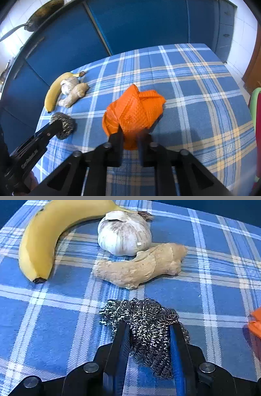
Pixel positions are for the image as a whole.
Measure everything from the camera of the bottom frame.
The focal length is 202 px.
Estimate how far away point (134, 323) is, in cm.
11.6
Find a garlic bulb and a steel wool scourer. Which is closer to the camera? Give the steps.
Garlic bulb: at (123, 233), depth ≈ 18.3 cm
Steel wool scourer: at (146, 318), depth ≈ 11.7 cm
Compare the depths: 11.7 < 18.3
Closer to the camera: steel wool scourer
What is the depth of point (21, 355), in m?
0.120
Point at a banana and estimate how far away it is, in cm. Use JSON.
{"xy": [51, 230], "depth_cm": 17.7}
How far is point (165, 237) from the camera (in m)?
0.231
